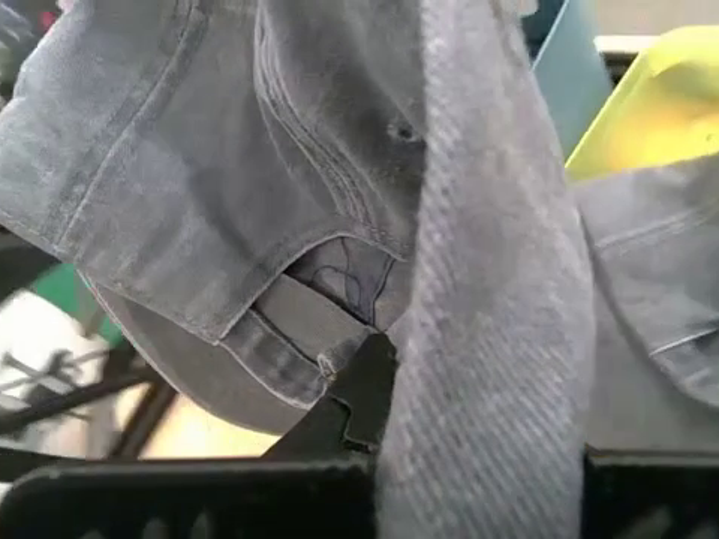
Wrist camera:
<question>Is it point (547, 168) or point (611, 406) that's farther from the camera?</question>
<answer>Point (611, 406).</answer>
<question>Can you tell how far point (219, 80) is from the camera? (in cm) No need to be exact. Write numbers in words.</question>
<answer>Fourteen centimetres.</answer>
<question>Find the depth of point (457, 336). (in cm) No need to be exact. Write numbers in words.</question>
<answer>Six centimetres.</answer>
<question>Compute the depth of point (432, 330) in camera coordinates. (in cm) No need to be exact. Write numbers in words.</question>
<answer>Six centimetres.</answer>
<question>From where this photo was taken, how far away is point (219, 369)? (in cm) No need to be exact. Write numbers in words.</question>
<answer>Seventeen centimetres.</answer>
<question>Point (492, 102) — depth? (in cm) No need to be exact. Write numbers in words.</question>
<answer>Seven centimetres.</answer>
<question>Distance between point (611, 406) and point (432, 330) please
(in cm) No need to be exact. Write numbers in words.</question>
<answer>Twenty-six centimetres.</answer>
